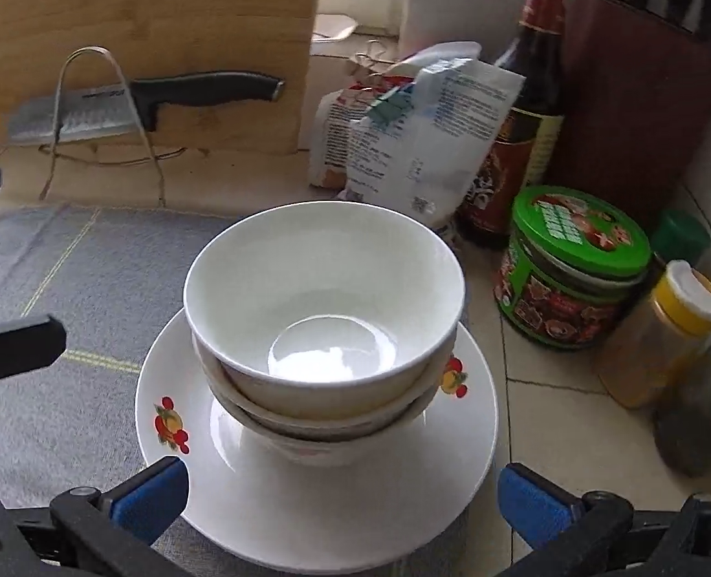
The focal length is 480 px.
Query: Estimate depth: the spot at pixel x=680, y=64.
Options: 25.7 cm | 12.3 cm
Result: 25.7 cm
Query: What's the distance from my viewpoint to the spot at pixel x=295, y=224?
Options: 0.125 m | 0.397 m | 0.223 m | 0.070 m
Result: 0.223 m
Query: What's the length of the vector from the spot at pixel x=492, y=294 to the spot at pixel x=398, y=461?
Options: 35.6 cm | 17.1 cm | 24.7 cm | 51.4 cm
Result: 17.1 cm
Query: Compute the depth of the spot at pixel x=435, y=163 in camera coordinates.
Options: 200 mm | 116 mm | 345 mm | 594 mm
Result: 345 mm
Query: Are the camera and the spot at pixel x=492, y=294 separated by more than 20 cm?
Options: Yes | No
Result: Yes
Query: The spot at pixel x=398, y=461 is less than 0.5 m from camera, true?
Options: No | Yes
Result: Yes
